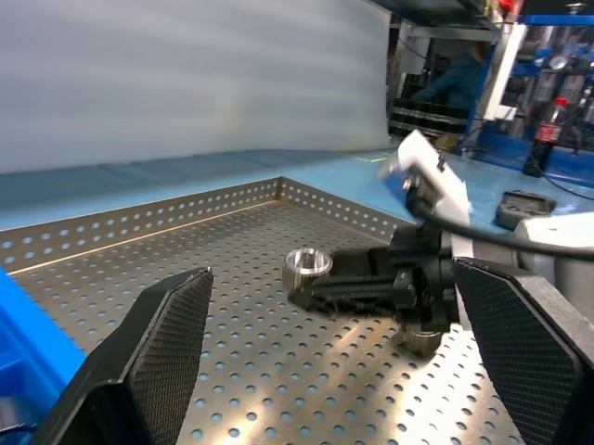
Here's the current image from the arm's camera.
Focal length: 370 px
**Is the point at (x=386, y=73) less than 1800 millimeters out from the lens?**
yes

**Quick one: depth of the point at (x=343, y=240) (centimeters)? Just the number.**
48.4

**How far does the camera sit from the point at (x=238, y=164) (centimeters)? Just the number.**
74.2

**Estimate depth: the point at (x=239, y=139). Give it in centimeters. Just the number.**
82.4

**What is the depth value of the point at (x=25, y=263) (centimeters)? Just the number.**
31.8

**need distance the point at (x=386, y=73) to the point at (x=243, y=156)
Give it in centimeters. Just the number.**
62.1

